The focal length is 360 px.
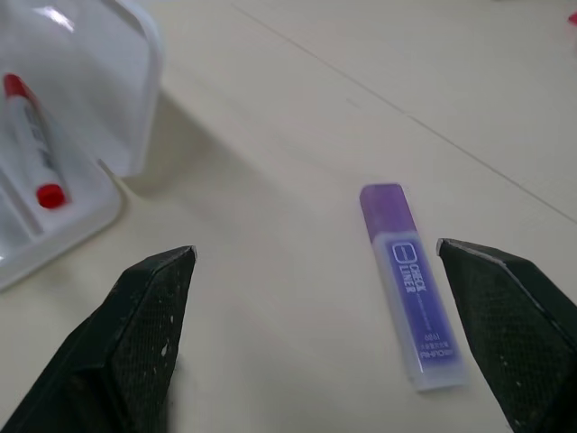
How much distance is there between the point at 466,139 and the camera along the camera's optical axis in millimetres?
263

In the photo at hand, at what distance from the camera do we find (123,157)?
0.693 feet

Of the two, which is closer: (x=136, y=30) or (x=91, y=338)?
(x=91, y=338)

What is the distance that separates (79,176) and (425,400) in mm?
220

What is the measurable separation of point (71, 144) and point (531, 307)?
245 mm

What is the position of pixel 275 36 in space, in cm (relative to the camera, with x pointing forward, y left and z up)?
(31.9, 0.8, 16.2)

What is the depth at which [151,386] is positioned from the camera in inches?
2.72

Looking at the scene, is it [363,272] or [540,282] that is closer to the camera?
[540,282]

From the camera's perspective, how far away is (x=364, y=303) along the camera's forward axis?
184 mm

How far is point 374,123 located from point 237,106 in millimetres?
101

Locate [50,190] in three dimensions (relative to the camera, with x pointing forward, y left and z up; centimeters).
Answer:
(19.5, 13.0, 1.4)

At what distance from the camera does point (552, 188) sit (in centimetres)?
24.3

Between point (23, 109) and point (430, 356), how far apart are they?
0.891ft

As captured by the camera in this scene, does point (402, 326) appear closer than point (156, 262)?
No

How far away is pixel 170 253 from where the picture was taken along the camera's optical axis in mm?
92

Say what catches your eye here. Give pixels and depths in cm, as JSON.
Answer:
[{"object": "red marker", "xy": [35, 149], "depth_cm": 21.0}, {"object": "purple marker", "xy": [414, 284], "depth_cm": 17.7}]

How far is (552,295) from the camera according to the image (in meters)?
0.064

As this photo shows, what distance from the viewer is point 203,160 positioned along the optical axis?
0.226 meters
